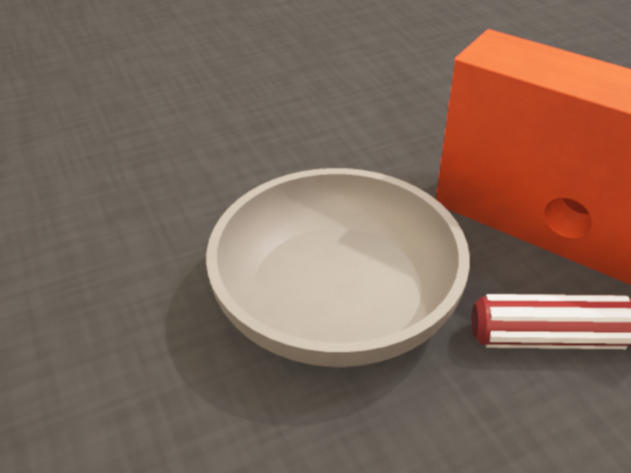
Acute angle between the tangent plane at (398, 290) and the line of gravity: 90 deg
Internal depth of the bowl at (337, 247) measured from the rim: 25 mm
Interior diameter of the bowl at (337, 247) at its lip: 111 mm
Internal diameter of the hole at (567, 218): 23 mm
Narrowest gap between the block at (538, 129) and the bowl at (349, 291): 27 mm
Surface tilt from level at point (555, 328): 54 deg
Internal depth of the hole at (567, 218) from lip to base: 22 mm
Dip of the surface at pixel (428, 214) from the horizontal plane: 82 deg
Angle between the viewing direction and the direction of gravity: 47 deg
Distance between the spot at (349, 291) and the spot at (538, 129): 116 mm
